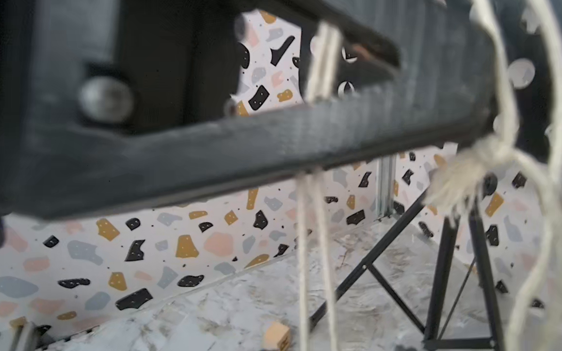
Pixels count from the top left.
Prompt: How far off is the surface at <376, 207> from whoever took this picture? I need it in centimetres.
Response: 81.9 centimetres

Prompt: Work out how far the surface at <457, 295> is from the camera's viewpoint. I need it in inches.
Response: 20.6 inches

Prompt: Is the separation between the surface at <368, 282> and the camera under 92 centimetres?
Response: yep

